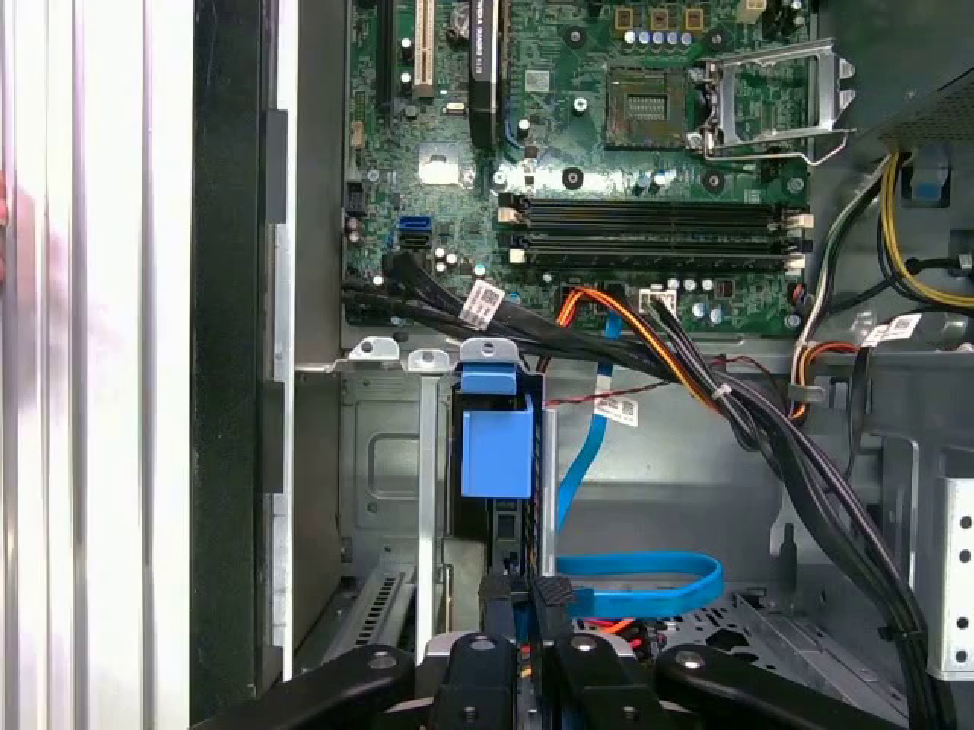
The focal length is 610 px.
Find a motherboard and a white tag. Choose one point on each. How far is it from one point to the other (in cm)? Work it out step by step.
Motherboard: pixel (536, 140), depth ≈ 32.0 cm
White tag: pixel (484, 297), depth ≈ 24.8 cm
Difference in the image plane ≈ 9.7 cm
Depth difference = 32.0 − 24.8 = 7.2 cm
Distance = √(difference in the image plane² + depth difference²) = √(9.7² + 7.2²) = 12.1 cm
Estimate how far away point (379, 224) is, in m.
0.320
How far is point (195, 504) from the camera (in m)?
0.165
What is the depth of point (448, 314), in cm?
26.2
